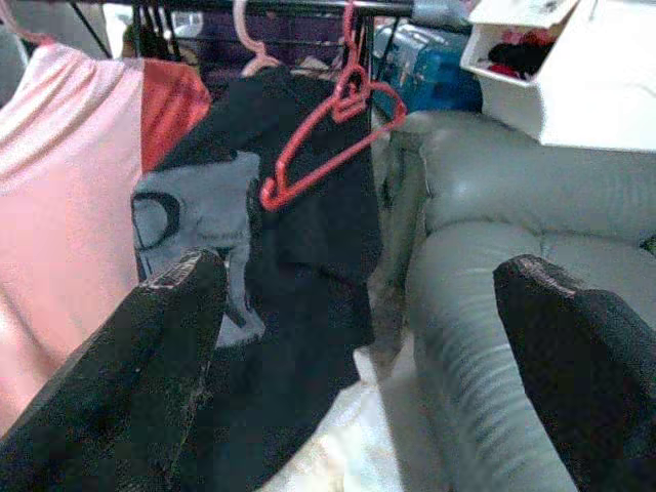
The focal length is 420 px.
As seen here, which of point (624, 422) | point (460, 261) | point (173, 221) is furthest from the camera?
point (460, 261)

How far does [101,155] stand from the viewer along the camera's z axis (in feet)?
1.674

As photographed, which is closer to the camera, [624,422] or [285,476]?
[624,422]

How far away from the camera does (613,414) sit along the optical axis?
6.5 centimetres

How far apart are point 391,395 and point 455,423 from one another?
1.287 feet

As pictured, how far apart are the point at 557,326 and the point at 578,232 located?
3.036 ft

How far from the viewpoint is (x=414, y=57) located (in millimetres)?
1080

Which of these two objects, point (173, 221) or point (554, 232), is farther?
point (554, 232)

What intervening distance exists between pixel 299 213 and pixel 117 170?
0.242 meters

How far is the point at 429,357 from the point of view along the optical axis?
2.331ft

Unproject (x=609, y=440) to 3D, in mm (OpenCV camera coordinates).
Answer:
(45, 31, 66)

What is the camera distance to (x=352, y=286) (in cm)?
71.7

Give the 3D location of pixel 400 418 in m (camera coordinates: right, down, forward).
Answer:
(0.159, 0.396, 0.933)

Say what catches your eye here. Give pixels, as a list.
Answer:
- clothes rail [276, 7]

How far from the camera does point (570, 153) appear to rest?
864 mm

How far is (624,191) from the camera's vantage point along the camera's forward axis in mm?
841

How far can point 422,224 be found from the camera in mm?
888

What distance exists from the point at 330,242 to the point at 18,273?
1.246ft
